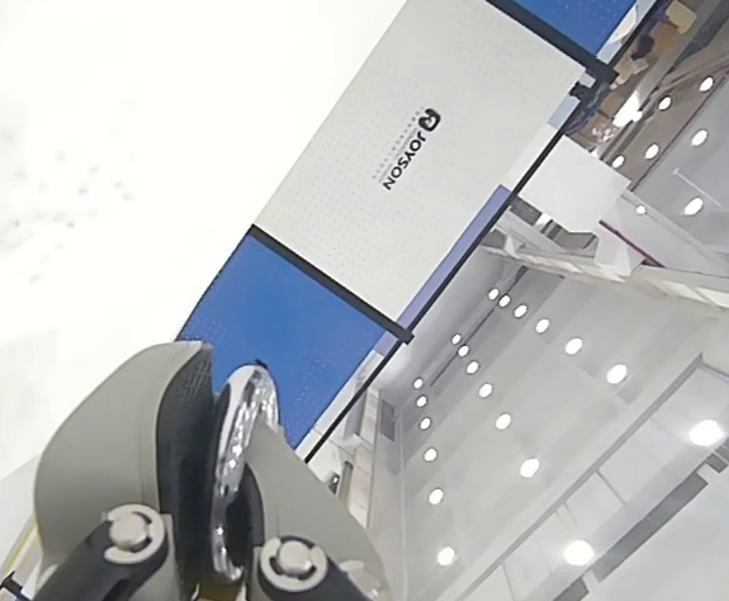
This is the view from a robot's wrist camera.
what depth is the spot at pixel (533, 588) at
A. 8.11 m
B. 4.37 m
A. 8.11 m
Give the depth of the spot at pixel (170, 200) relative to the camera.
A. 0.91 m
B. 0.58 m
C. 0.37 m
C. 0.37 m
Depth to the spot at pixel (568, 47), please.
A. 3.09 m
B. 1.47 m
A. 3.09 m
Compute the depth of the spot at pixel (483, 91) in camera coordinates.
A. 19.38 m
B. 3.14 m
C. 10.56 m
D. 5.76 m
B. 3.14 m
